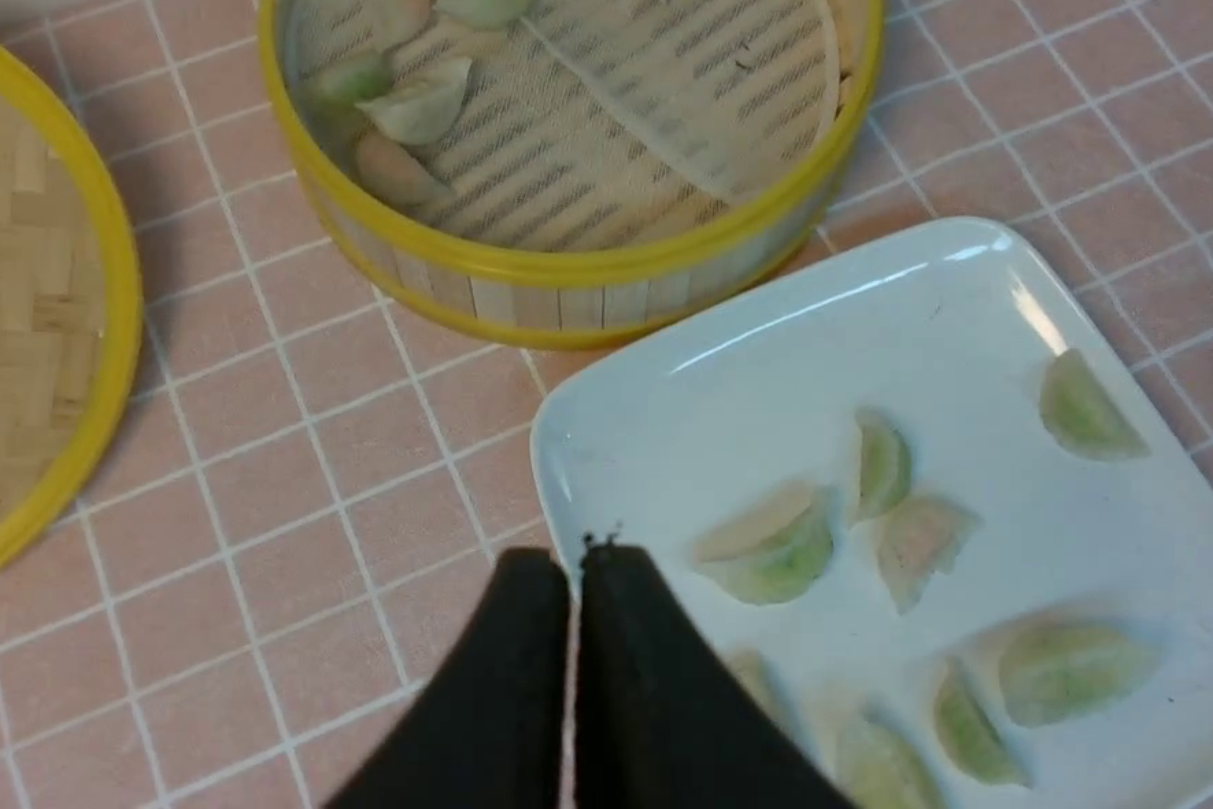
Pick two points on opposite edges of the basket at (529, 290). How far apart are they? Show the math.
Actual size ≈ 24.3 cm
Edges: (267, 85), (873, 85)
Apparent size = 873 − 267 = 606 px
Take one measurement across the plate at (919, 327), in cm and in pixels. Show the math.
Actual size ≈ 18.4 cm
Edges: (774, 668), (1151, 403)
Apparent size = √((1151 − 774)² + (668 − 403)²) = 461 px
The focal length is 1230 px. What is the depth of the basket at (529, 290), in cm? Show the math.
Depth = focal length × actual size / apparent size = 1230 × 24.3 / 606 = 49.3 cm
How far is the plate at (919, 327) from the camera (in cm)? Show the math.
Depth = focal length × actual size / apparent size = 1230 × 18.4 / 461 = 49.1 cm
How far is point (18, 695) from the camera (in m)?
0.471
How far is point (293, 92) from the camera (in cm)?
50.8
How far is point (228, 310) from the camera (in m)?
0.537
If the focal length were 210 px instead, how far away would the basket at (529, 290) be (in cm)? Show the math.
Depth = focal length × actual size / apparent size = 210 × 24.3 / 606 = 8.4 cm
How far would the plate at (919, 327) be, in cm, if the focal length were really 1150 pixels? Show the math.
Depth = focal length × actual size / apparent size = 1150 × 18.4 / 461 = 45.9 cm
